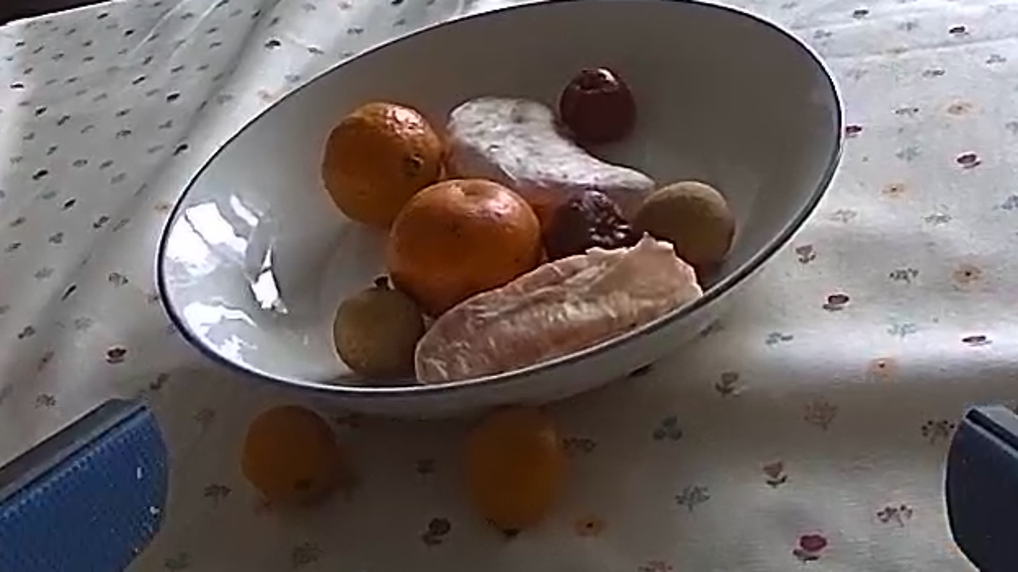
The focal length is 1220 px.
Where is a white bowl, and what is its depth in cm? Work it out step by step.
Location: (739, 100)
Edges: (170, 318), (839, 103)
Size in the image = sqrt((839 - 170)^2 + (318 - 103)^2) = 703 px
True size ≈ 20.0 cm
Distance from the camera = focal length * true size / size in the image = 1220 * 20.0 / 703 = 34.7 cm
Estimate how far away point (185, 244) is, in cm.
36.5
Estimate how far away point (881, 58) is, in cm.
43.6
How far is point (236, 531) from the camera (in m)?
0.300
